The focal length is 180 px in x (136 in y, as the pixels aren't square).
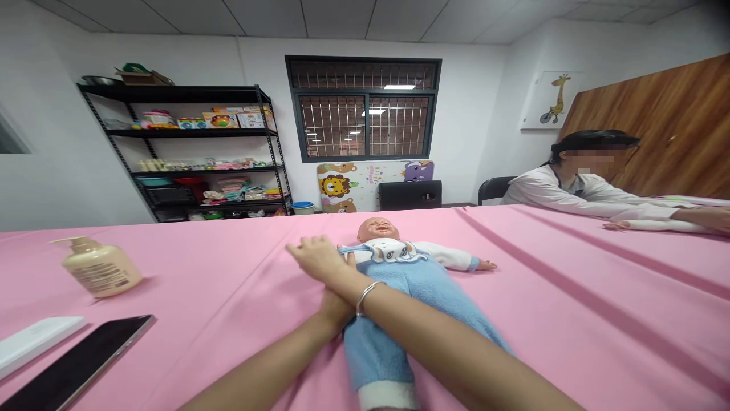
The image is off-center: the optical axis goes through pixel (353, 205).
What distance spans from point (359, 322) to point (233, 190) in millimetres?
2581

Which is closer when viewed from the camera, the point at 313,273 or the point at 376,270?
the point at 313,273

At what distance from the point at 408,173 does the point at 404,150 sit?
447mm

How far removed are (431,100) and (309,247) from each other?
2783 millimetres

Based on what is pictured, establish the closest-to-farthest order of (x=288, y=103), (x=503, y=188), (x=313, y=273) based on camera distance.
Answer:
(x=313, y=273) → (x=503, y=188) → (x=288, y=103)

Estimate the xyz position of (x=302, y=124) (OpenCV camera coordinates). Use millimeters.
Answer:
(-583, -1239, 2098)

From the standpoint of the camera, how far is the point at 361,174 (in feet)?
7.62

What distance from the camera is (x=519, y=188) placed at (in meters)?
1.08

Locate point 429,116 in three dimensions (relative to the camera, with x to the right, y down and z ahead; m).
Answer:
(0.951, -1.458, 2.271)

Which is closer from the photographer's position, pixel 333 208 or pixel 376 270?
pixel 376 270

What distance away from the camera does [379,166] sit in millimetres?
2358

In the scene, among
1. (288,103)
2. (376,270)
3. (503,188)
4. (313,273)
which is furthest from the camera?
(288,103)

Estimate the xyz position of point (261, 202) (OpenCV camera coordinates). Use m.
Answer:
(-1.187, -0.047, 2.357)

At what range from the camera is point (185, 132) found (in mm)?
2034

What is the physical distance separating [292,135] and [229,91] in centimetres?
69.8

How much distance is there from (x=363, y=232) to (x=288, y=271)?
8.72 inches

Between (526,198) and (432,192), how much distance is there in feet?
5.44

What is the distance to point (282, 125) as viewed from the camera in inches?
80.06

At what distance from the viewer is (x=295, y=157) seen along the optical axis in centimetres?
222.5

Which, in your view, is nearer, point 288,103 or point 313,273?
point 313,273

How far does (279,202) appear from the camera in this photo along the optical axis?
7.344 feet

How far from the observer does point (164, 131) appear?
1.99 metres

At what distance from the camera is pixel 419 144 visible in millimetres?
2476
